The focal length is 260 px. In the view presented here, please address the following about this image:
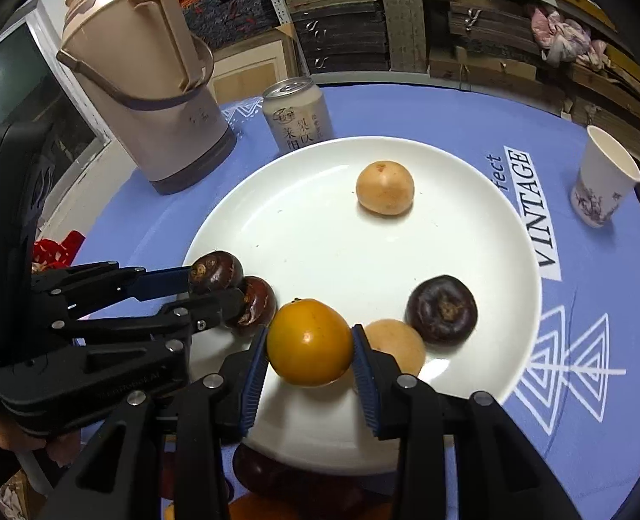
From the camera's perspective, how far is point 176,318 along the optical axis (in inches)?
4.00

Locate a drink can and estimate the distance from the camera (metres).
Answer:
(298, 114), 0.220 metres

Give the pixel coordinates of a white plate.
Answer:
[313, 243]

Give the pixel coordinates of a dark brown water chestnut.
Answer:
[215, 271]

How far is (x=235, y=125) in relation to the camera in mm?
385

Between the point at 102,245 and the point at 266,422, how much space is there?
0.397 metres

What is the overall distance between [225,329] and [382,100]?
0.360 meters

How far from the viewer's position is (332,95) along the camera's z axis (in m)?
0.364

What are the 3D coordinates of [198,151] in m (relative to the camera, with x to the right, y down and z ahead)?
(-0.164, -0.150, 0.305)

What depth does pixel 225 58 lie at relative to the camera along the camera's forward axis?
0.948 metres

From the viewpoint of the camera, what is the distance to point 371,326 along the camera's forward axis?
13.6cm

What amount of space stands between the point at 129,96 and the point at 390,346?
0.333m

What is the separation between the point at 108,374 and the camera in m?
0.057

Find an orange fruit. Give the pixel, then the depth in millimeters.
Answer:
[309, 341], 94 millimeters

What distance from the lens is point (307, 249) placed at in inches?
8.10

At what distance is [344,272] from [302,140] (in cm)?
14.6

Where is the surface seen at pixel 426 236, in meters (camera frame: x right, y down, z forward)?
(0.081, -0.018, 0.186)

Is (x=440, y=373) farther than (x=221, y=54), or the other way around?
(x=221, y=54)

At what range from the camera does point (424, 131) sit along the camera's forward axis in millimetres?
266

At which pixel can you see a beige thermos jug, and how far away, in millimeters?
(152, 95), 213 millimeters

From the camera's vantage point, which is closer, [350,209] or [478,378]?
[478,378]

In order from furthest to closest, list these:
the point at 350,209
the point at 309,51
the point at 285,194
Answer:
the point at 309,51, the point at 285,194, the point at 350,209

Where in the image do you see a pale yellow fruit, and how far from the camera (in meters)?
(384,187), 0.180 meters
